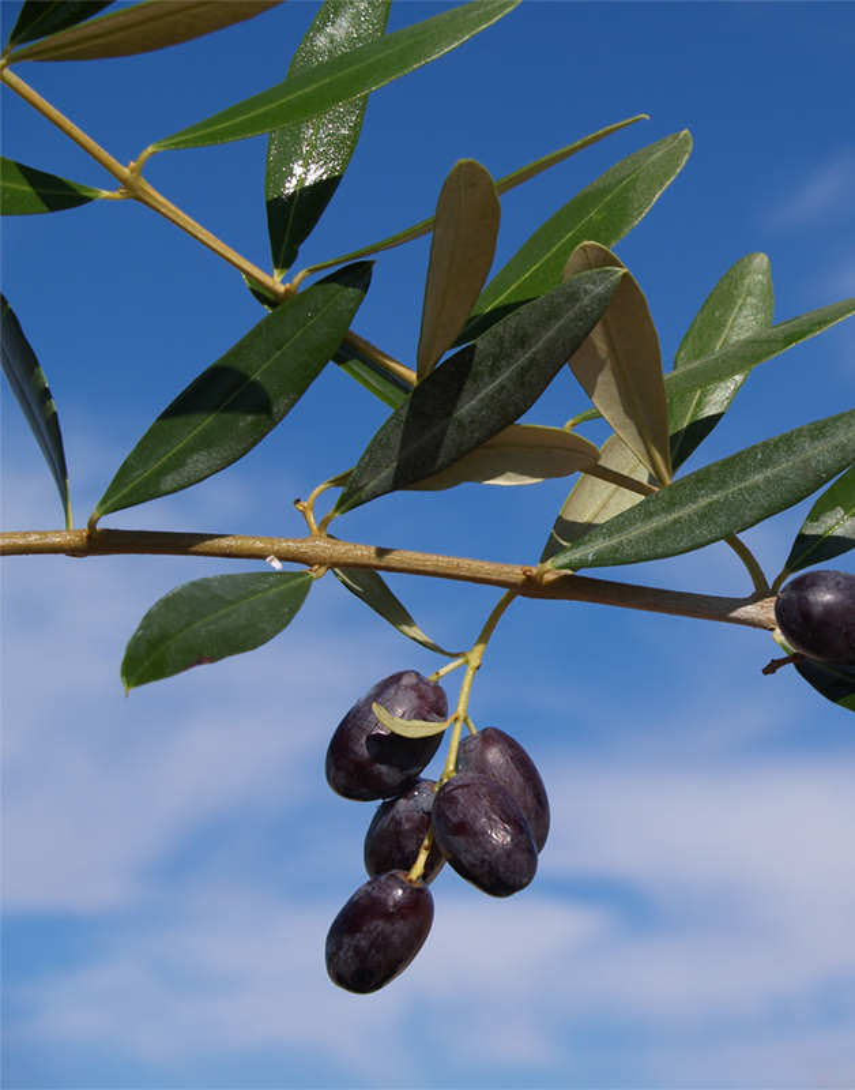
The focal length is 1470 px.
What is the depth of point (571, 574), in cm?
23.9
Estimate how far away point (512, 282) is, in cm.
25.2
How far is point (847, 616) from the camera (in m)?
0.226
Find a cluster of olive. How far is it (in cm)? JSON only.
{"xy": [425, 826], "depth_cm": 24.9}
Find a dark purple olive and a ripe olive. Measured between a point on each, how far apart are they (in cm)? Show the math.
Dark purple olive: pixel (485, 834), depth ~ 22.8 cm
Ripe olive: pixel (377, 745), depth ~ 24.6 cm
Offset across the image ~ 2.1 cm
Depth offset = 24.6 - 22.8 = 1.8 cm
Straight-line distance = sqrt(offset across the image**2 + depth offset**2) = sqrt(2.1**2 + 1.8**2) = 2.8 cm
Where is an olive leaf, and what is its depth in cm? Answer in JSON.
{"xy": [479, 388], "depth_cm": 22.4}
